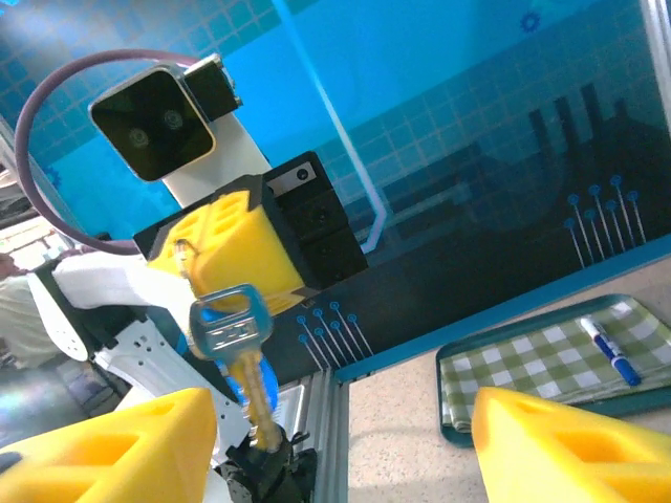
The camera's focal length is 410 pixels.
Side of the keys seen at column 234, row 327 with respect to the end effector: left or right?
left
What is the depth value of the keys seen at column 234, row 327? Report lengths in inches. Leave out the unit.
5.0
